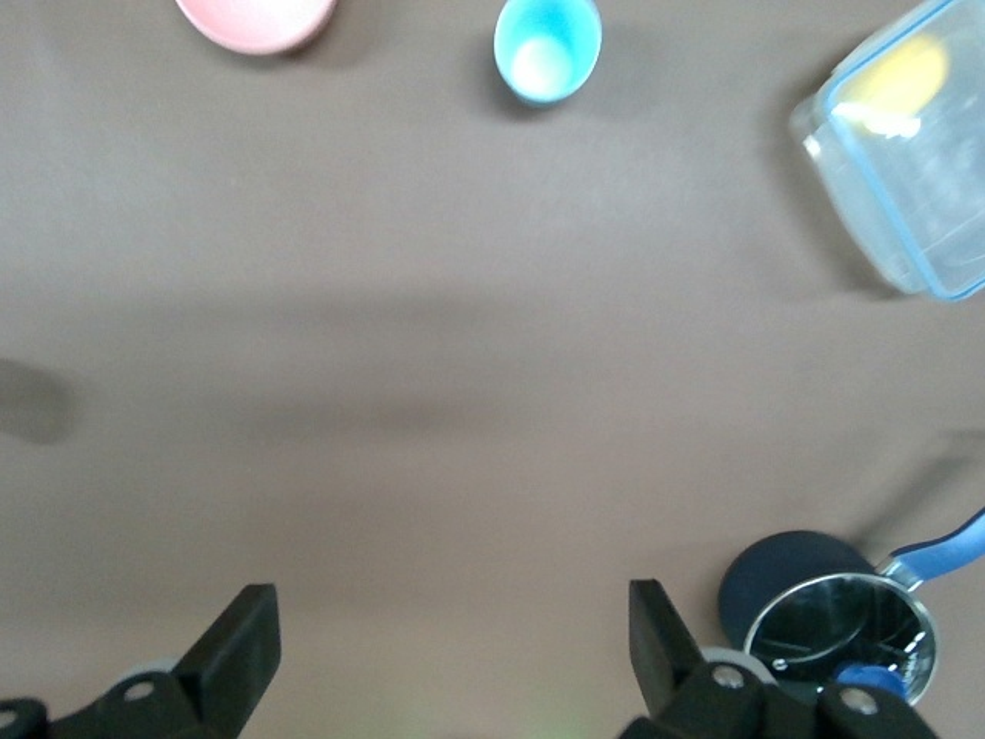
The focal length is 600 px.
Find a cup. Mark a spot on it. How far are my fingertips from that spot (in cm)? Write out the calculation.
Where the fingertips would meet: pixel (457, 588), depth ≈ 16.4 cm
Cup: pixel (548, 39), depth ≈ 47.8 cm
Ahead = object depth - fingertip depth = 47.8 - 16.4 = 31.4 cm
Right of the fingertips ≈ 5.3 cm
Down from the fingertips ≈ -32.9 cm
Total distance = sqrt(ahead^2 + right^2 + down^2) = sqrt(31.4^2 + 5.3^2 + (-32.9)^2) = 45.8 cm
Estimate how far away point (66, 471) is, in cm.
60.1
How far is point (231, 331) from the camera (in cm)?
56.1
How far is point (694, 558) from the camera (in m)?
0.601
